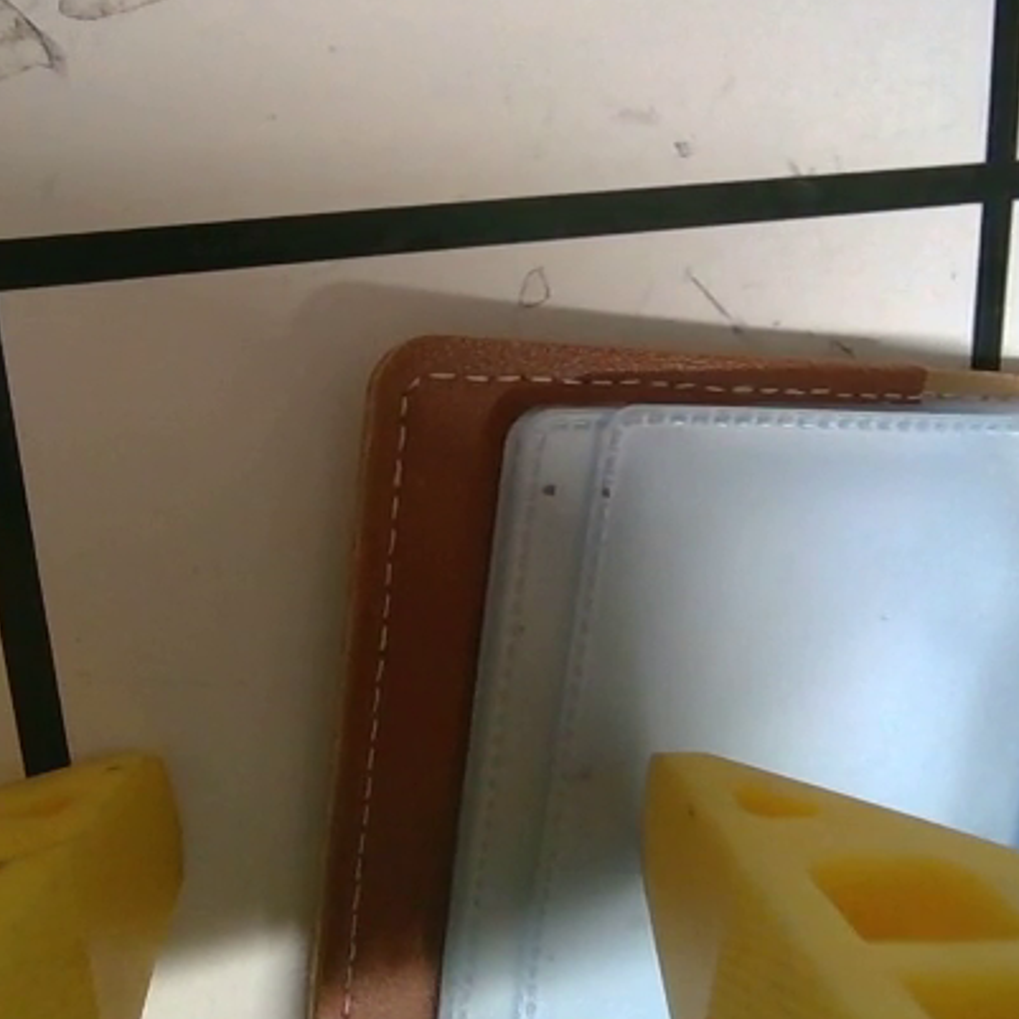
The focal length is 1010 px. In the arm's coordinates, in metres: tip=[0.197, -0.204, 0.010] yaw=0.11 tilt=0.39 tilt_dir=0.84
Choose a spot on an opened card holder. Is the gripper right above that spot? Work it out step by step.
Opened card holder: at (400, 580)
Going straight down, the gripper lands at: (399, 795)
Offset right in the picture ≈ -0.001 m
Offset up in the picture ≈ 0.021 m
Picture right, in the arm's axes = (cos(yaw), sin(yaw)) = (cos(0.11), sin(0.11)) = (0.994, 0.110)
Picture up, in the arm's axes = (-sin(yaw), cos(yaw)) = (-0.110, 0.994)
Move = offset right × picture right + offset up × picture up = -0.001 × (0.994, 0.110) + 0.021 × (-0.110, 0.994) = (-0.003, 0.021) m
Target = tip + move = (0.197, -0.204) + (-0.003, 0.021) = (0.194, -0.183) m
Distance to move = √((-0.003)² + 0.021²) = 0.021 m
Lined up (within 0.02 m)? 0.021 ≥ 0.02, so no
